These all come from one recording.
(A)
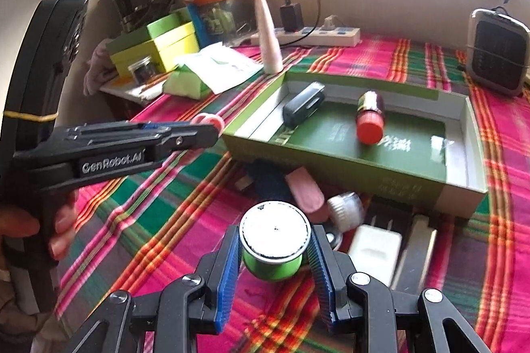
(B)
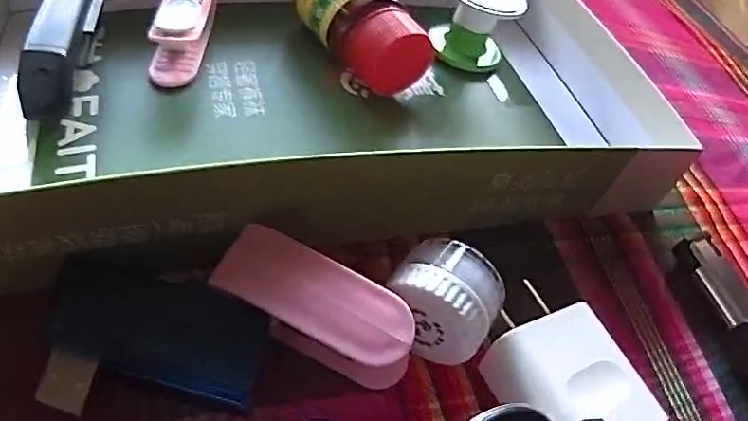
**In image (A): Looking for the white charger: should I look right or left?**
right

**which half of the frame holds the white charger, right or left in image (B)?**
right

